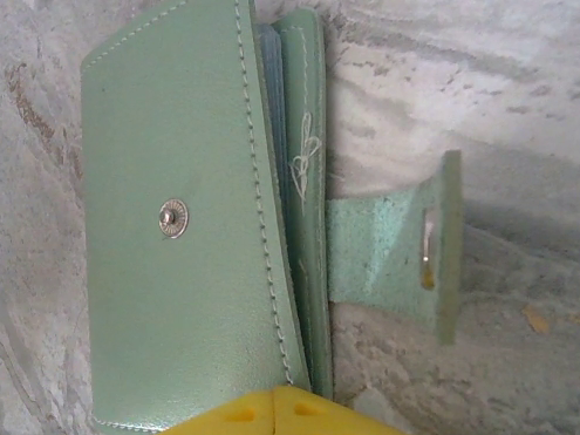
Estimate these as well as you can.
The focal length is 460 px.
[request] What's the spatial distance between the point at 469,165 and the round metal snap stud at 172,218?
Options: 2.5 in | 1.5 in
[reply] 2.5 in
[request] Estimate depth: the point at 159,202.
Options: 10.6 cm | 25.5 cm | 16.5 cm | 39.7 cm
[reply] 10.6 cm
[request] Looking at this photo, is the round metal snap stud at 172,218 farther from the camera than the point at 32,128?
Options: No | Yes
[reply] No
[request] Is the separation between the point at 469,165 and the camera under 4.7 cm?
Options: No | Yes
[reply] No
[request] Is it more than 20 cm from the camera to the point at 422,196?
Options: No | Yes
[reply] No
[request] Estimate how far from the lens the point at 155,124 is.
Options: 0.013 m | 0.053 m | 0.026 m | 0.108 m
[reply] 0.108 m
